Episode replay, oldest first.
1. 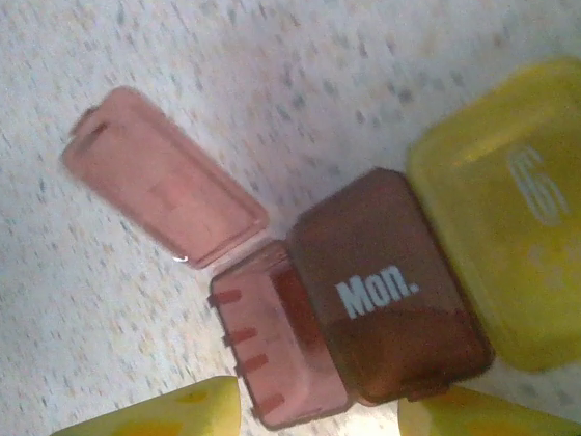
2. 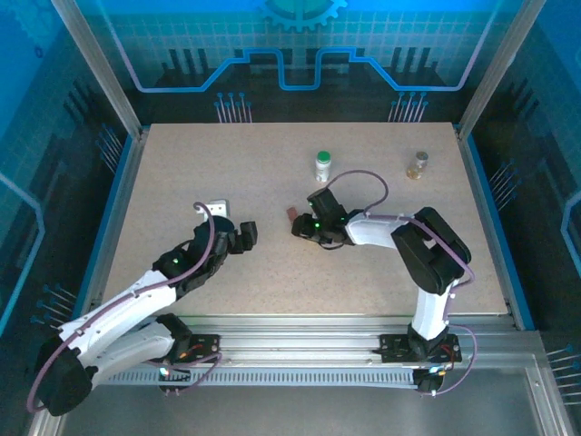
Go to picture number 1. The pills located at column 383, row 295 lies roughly 34 mm from the fingertips.
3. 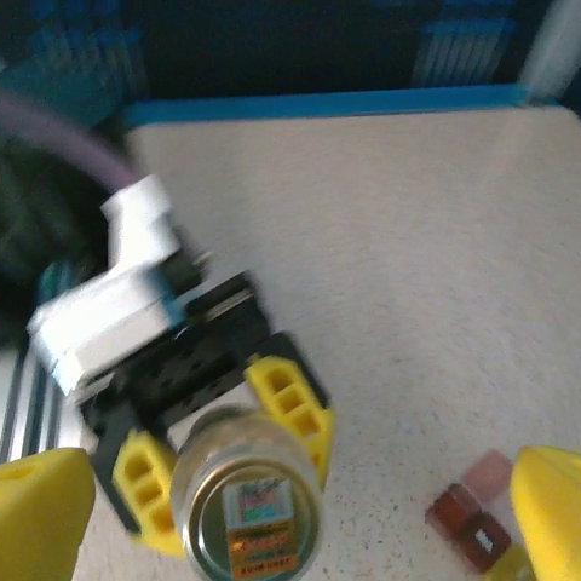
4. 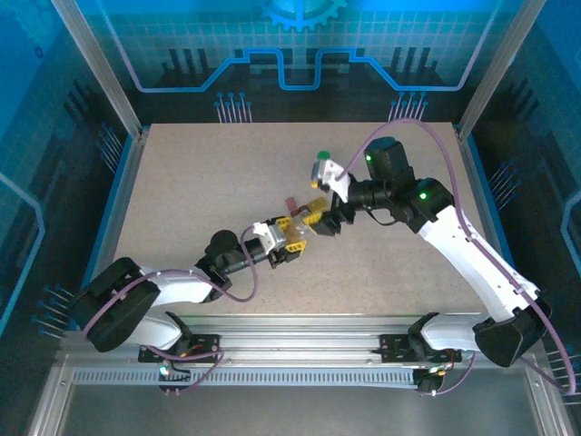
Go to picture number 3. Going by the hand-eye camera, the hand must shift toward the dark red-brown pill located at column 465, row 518 down.
